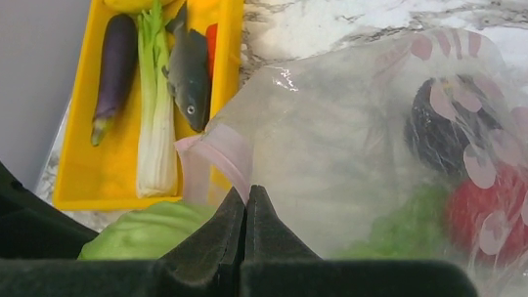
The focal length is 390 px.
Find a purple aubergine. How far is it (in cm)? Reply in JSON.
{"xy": [118, 62], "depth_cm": 54.8}
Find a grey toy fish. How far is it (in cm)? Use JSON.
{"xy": [188, 76], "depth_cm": 47.3}
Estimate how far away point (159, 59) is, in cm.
53.1
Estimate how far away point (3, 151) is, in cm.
60.4
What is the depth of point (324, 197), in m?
0.39
